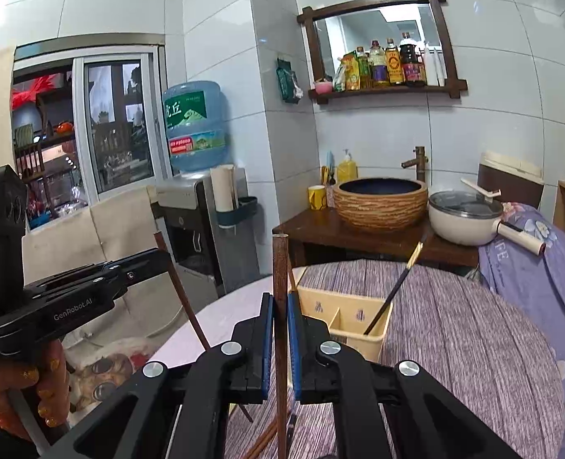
1. Need depth of the point at (125, 111) from the camera. (Unit: centimetres) A rough figure will do. Number only.
97
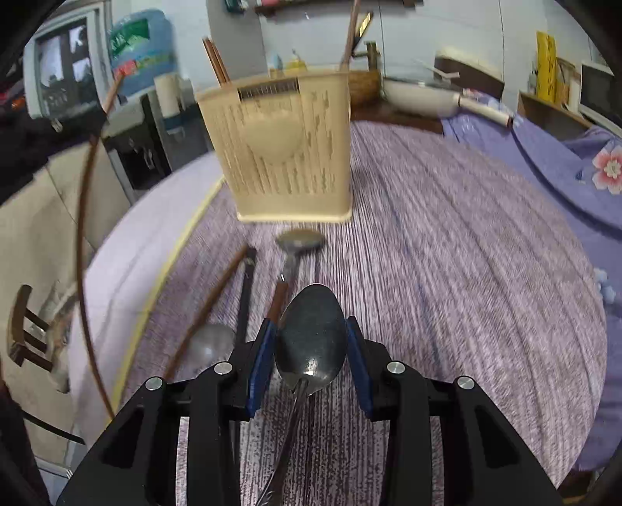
2. Need depth of the point at (418, 183) from the camera. (Unit: centimetres) A rough figure will do. Number only.
30
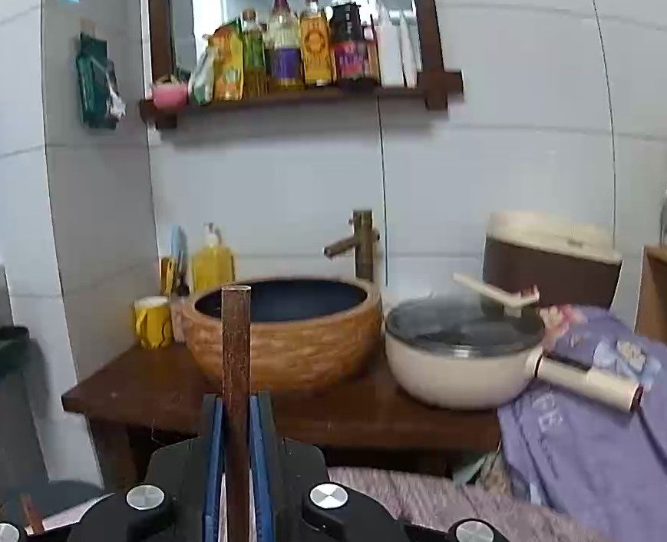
3. Need depth of the point at (159, 201) from the camera. (Unit: centimetres) A rough figure will do. Number only.
116
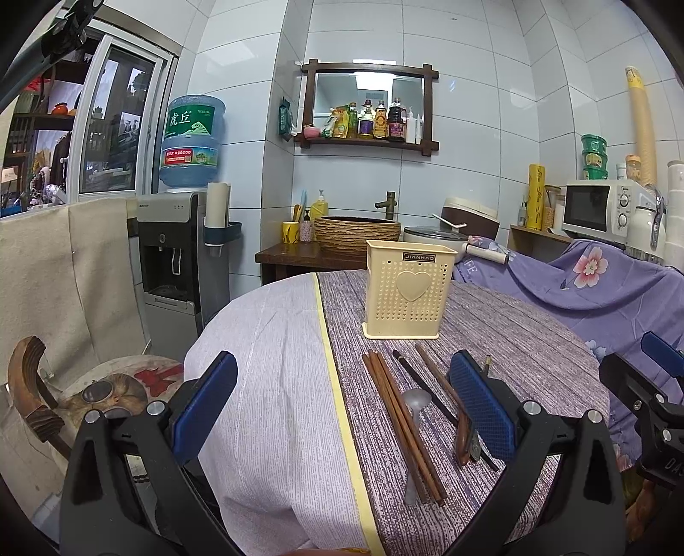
4. Need depth of the point at (178, 251) from the camera. (Unit: centimetres) A rough figure will do. Number only.
86
